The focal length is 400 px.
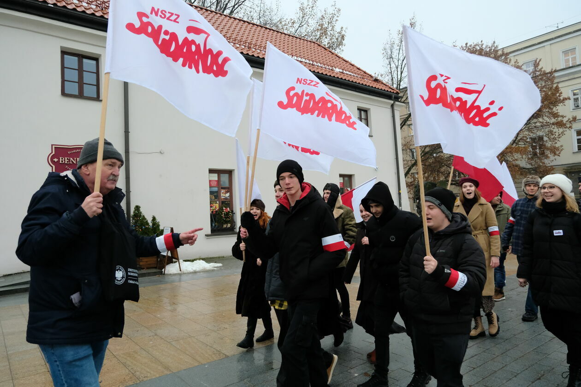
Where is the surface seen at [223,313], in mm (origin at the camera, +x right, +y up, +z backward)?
(-1059, -1917, -6352)

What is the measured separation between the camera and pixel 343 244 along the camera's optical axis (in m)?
3.43

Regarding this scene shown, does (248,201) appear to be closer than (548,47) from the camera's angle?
Yes

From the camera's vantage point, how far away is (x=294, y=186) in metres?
3.52

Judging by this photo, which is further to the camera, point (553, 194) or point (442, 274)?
point (553, 194)

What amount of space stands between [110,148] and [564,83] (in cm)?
4397

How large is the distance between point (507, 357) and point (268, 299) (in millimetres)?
2690

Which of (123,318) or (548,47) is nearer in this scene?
(123,318)

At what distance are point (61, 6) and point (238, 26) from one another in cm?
778

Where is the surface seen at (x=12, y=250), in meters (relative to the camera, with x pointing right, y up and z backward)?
(-6.70, -1.38, -9.62)

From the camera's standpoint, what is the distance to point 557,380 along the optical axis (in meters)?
3.71

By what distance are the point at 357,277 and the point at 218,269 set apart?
12.8 feet

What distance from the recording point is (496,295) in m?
7.05

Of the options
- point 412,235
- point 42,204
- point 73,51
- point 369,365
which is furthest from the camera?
point 73,51

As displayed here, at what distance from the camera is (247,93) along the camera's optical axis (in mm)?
3855

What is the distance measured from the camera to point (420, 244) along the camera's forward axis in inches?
127

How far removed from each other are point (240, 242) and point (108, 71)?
8.20ft

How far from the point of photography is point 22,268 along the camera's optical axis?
9.82 metres

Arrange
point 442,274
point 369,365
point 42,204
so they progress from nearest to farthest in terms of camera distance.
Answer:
point 42,204, point 442,274, point 369,365

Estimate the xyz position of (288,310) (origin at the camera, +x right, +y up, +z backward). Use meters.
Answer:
(-0.02, -1.02, -3.48)

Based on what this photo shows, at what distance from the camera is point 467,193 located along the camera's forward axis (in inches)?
212

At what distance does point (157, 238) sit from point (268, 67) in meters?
2.43

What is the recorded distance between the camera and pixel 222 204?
44.8 feet
